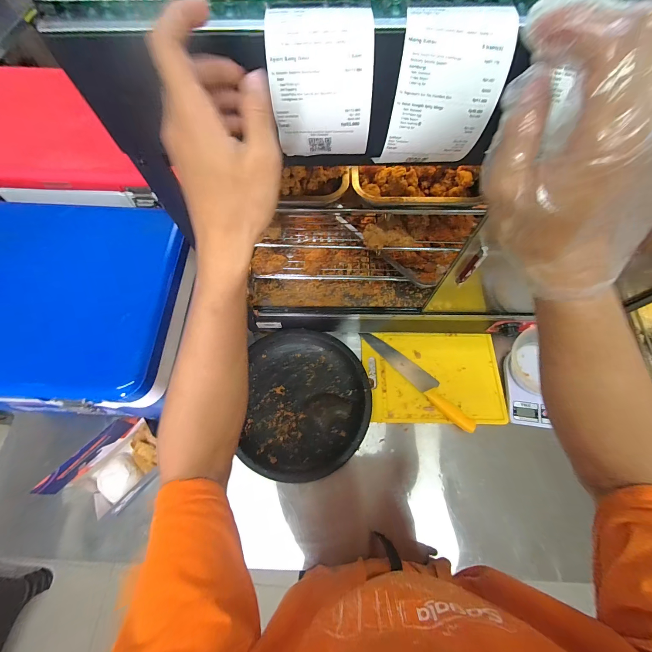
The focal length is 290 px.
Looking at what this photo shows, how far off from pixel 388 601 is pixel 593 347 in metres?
0.306

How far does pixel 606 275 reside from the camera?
195mm

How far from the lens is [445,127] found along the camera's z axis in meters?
0.240

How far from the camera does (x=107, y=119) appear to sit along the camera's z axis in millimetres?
273

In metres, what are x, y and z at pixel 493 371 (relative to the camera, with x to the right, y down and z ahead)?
(0.428, 0.116, 0.746)

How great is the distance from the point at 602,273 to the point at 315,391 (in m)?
0.601

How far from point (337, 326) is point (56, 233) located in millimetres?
695

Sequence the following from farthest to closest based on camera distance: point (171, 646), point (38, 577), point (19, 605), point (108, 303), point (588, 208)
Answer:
point (38, 577)
point (19, 605)
point (108, 303)
point (171, 646)
point (588, 208)

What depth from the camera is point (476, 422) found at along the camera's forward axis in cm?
69.1

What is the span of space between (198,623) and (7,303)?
74.6cm

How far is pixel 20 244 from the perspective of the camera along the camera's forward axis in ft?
2.035

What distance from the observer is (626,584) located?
0.213 m

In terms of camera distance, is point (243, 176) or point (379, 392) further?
point (379, 392)

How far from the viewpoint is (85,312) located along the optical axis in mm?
722

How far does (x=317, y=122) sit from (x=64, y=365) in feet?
2.586

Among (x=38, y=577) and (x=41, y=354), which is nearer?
(x=41, y=354)

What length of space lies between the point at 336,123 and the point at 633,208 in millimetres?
209

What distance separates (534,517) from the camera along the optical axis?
2.035ft

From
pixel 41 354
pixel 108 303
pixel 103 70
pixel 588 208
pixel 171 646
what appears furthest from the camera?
pixel 108 303

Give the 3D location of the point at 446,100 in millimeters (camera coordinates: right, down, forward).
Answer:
(93, -173, 225)

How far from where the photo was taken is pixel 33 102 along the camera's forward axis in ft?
1.720

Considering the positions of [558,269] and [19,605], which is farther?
[19,605]

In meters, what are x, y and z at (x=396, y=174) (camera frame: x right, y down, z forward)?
(0.108, -0.230, 0.444)
